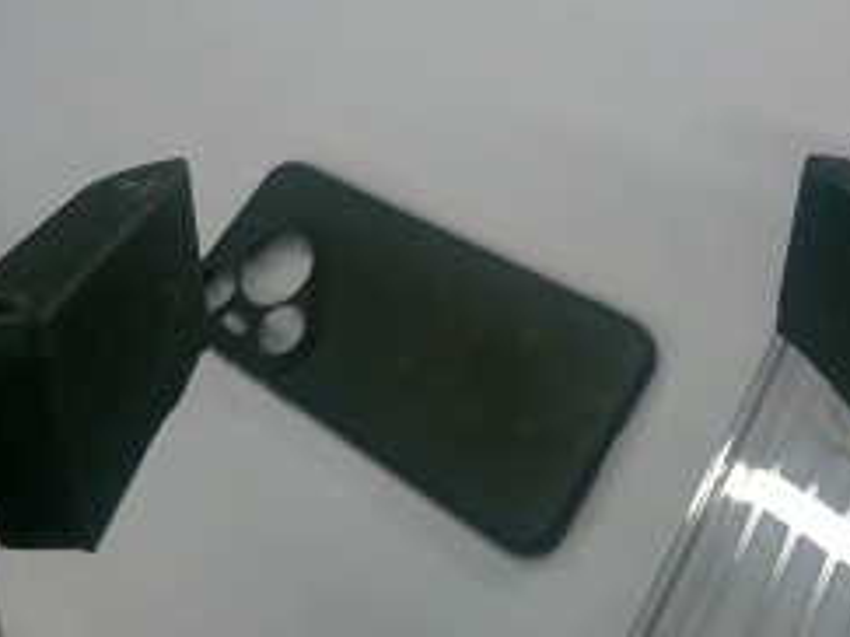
Measured across, the black phone case comes to 2.9 inches.
